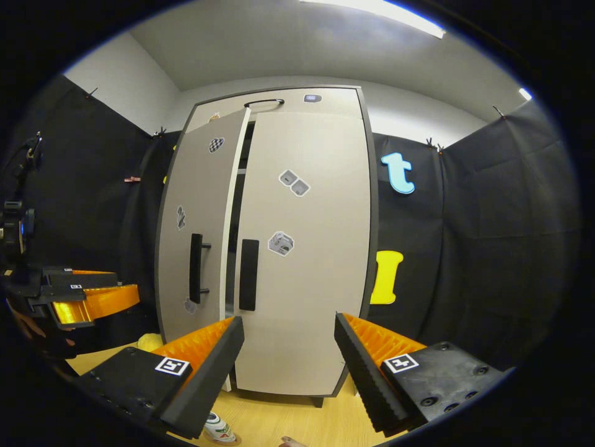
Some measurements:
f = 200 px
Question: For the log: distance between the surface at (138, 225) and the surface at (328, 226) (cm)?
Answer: 102.7

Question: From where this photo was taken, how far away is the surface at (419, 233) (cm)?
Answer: 90.6

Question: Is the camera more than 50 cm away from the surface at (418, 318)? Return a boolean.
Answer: true

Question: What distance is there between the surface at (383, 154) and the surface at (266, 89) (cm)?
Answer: 78.9

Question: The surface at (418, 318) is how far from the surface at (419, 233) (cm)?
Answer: 53.5

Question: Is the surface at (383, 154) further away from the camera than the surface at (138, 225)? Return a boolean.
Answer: true

